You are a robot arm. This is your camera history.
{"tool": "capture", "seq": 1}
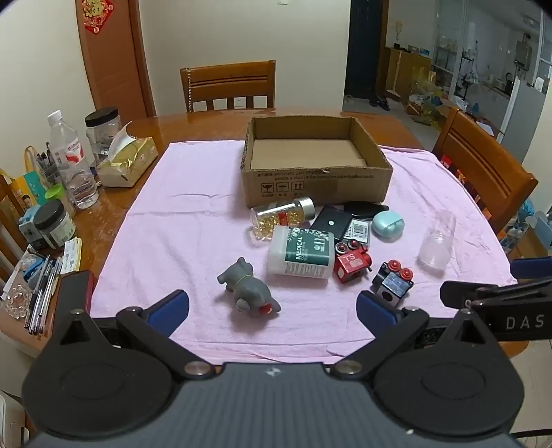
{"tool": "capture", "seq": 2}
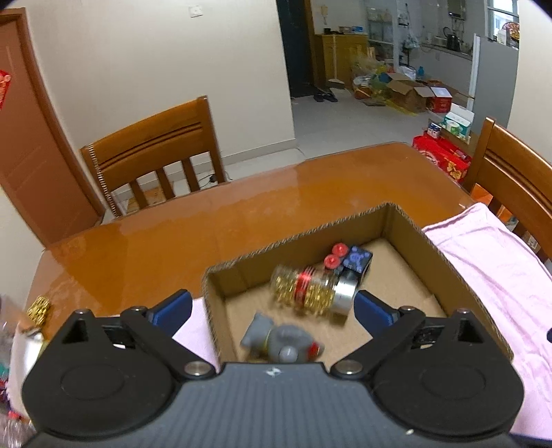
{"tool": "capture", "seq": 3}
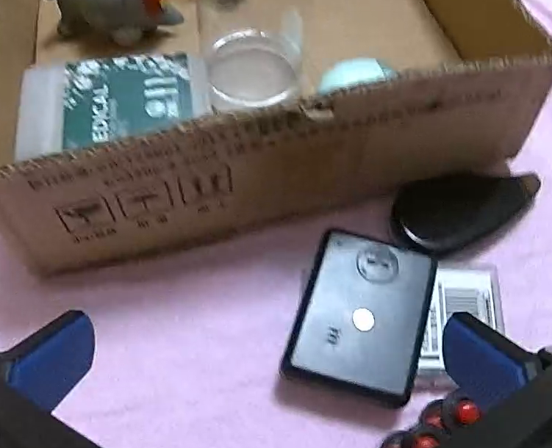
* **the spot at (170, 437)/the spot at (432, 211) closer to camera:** the spot at (170, 437)
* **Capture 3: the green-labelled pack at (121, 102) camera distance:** 21.2 centimetres
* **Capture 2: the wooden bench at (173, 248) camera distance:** 40.1 centimetres
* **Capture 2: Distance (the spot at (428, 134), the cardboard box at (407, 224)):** 156.8 centimetres
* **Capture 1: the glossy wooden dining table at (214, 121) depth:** 71.0 centimetres
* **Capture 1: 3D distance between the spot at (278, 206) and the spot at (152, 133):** 53.9 centimetres
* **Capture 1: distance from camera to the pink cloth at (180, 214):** 42.3 centimetres
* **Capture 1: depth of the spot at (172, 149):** 58.9 centimetres
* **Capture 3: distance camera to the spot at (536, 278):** 23.8 centimetres
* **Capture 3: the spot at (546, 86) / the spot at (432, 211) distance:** 7.7 centimetres
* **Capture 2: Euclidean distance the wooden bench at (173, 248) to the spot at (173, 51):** 160.7 centimetres
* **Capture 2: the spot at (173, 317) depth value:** 11.3 centimetres
